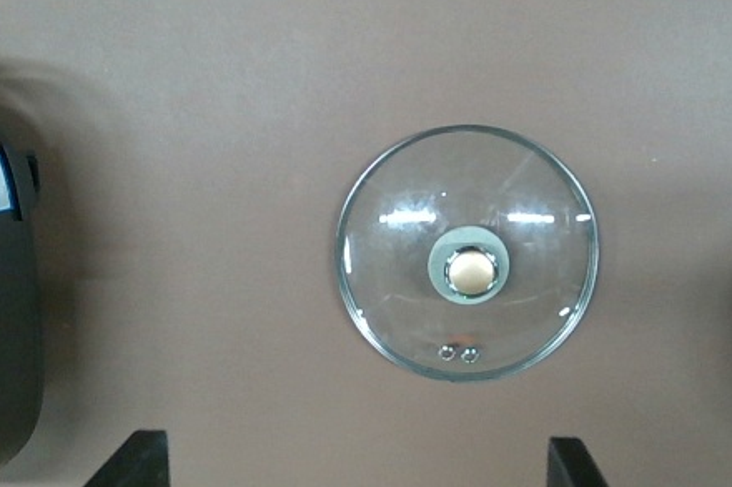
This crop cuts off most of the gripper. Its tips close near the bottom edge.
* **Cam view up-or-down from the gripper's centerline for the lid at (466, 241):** up
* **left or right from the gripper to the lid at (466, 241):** right
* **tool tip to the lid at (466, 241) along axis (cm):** 39.0
